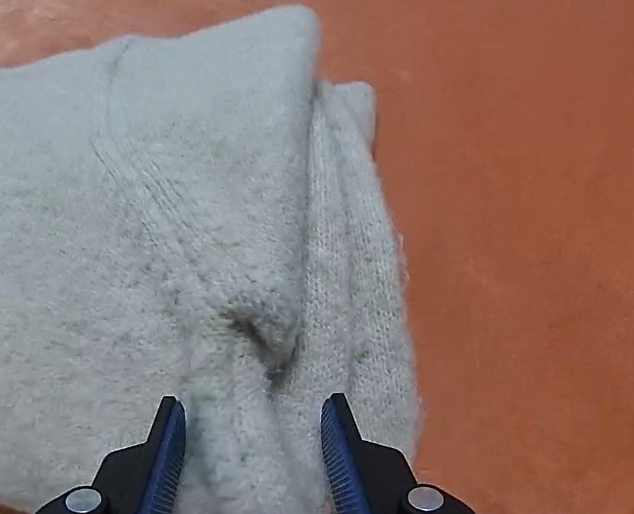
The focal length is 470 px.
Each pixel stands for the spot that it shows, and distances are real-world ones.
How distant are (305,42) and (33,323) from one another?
0.533ft

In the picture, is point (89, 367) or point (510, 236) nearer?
point (89, 367)

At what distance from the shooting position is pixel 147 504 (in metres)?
0.073

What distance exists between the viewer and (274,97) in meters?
0.171

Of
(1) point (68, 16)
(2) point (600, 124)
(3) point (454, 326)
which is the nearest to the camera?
(3) point (454, 326)

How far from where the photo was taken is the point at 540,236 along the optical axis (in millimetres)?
220

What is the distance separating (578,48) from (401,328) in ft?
1.213

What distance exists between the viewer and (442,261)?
209mm

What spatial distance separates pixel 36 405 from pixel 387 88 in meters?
0.262

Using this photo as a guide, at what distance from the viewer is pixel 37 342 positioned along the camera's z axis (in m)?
0.123

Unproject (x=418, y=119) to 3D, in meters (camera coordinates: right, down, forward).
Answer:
(0.062, -0.082, 0.270)

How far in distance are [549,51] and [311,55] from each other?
10.55 inches

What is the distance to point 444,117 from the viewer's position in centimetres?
27.3

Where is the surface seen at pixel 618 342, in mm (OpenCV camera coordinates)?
(143, 36, 187)

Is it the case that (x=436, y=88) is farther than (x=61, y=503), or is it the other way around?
(x=436, y=88)

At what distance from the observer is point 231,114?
16.7 centimetres

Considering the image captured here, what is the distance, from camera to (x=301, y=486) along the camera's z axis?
110 mm

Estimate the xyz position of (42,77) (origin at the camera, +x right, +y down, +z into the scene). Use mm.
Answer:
(-137, -97, 201)

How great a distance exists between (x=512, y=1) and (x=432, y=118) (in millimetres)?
264

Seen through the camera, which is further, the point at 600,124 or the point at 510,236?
the point at 600,124

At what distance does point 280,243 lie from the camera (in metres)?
0.135

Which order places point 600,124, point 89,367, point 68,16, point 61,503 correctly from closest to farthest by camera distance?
point 61,503 → point 89,367 → point 600,124 → point 68,16
